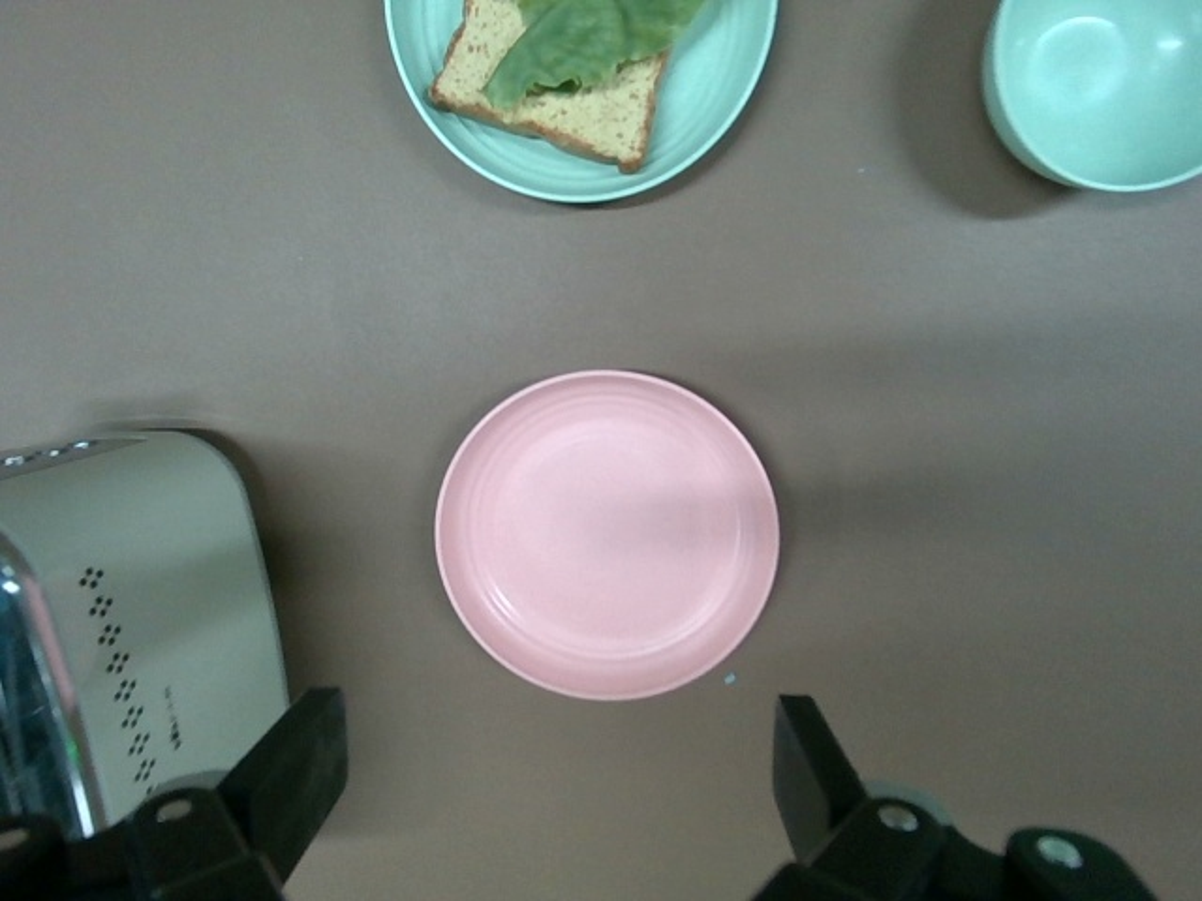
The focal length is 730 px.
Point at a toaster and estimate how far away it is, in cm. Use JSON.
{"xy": [139, 637], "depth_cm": 33.0}
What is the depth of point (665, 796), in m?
0.478
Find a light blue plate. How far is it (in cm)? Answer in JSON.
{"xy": [716, 64], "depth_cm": 38.1}
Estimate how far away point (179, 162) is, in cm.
41.0
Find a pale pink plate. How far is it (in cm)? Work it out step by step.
Position in the image: (607, 534)
Opposite edges: (436, 535), (778, 535)
Span in the image = 778 − 436 = 342 px
Physical span ≈ 19.8 cm
Depth = focal length × physical span ÷ span in the image = 730 × 19.8 ÷ 342 = 42.3 cm
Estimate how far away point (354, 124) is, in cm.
40.2
